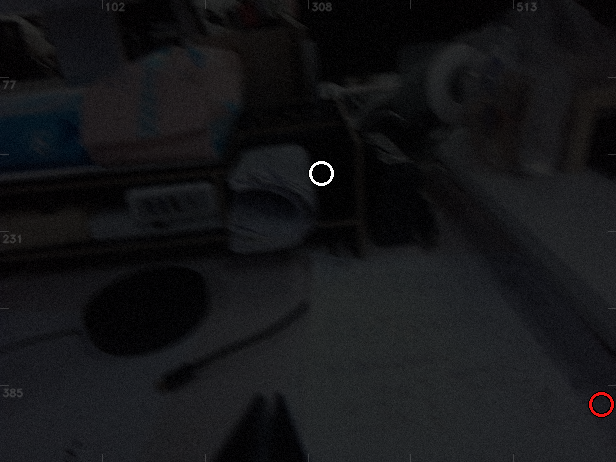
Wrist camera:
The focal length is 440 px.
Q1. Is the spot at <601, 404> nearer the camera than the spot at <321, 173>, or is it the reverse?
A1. The spot at <601, 404>

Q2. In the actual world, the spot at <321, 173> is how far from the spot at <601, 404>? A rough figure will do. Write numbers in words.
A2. Thirty-five centimetres

